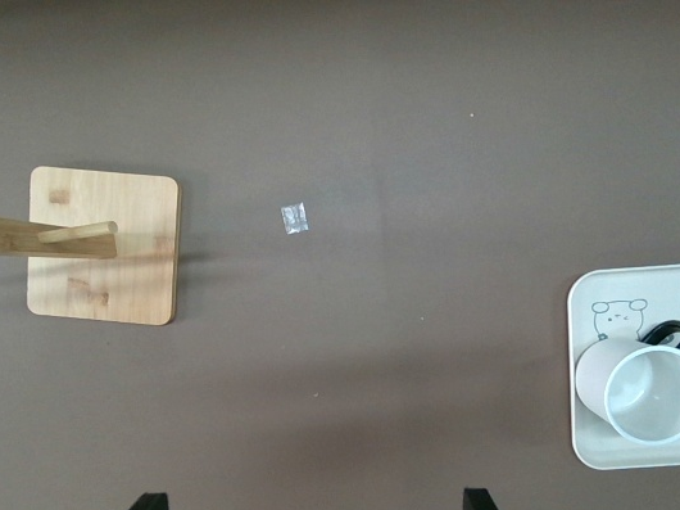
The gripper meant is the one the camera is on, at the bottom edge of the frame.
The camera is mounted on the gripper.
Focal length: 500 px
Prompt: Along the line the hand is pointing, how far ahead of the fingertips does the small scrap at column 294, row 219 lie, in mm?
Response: 384 millimetres

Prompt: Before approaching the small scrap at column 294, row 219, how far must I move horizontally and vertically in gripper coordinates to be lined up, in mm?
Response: Left 51 millimetres / up 131 millimetres

